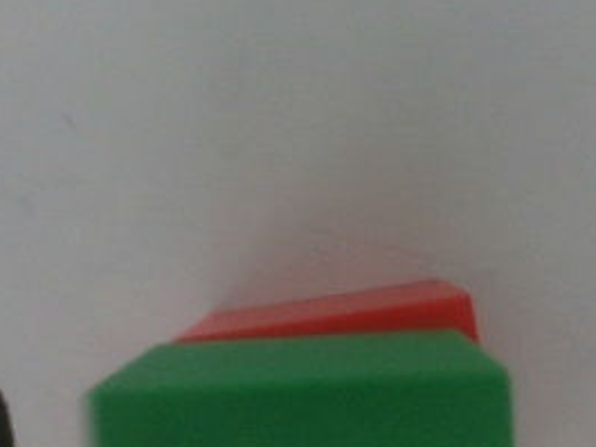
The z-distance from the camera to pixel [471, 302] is 0.196 metres.
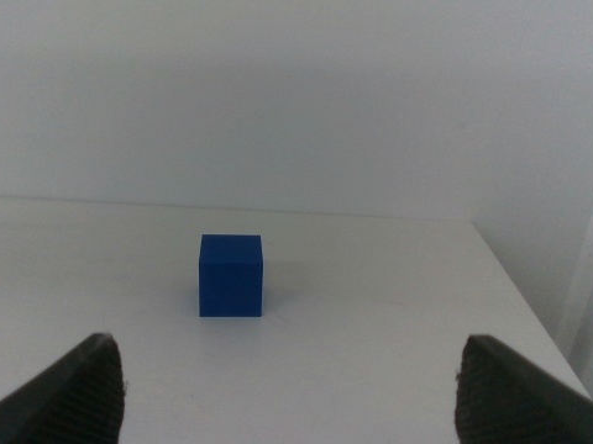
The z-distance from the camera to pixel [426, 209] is 0.668 metres.
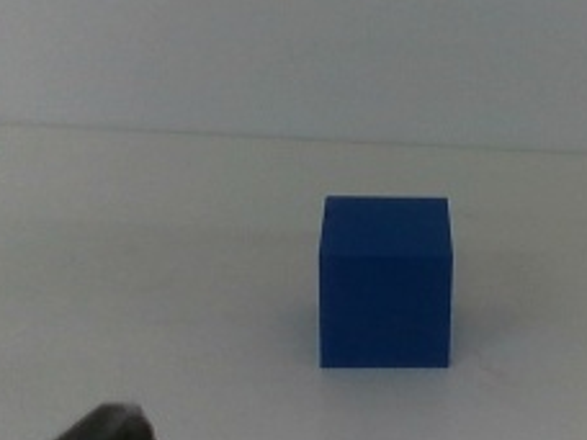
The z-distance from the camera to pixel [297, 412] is 0.433 metres.
